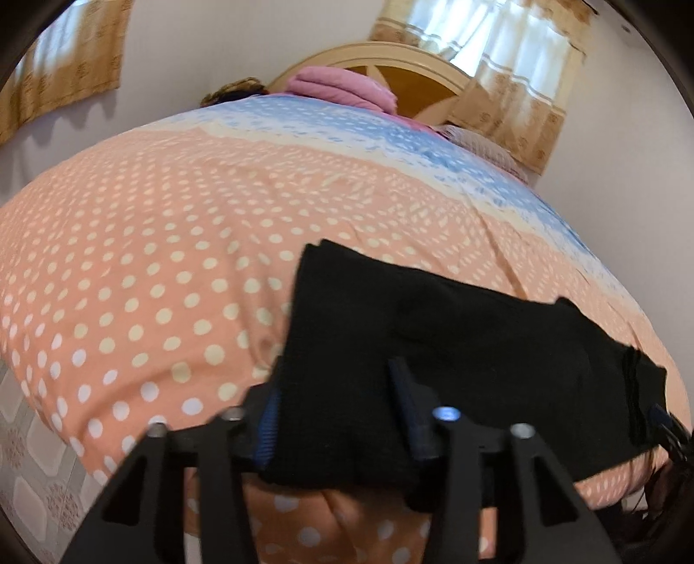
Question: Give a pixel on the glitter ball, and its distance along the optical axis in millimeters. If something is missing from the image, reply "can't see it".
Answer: can't see it

Question: From the camera, how far is the point at (499,95) (millimeters)?
Answer: 1118 mm

Question: Relative to the camera, is the point at (407,381) nearer than the point at (260,322)?
Answer: Yes

Question: What's the camera's distance to the bed seen at (152,269) (millimeters)? If something is missing from the image, reply "can't see it".
Answer: 135 mm

Question: Where in the image do you see the black pants, and how far from the camera (in millimeters)? If something is missing from the image, reply "can't see it".
Answer: (456,339), 130 mm

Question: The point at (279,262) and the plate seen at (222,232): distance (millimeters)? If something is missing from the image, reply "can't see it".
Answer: can't see it

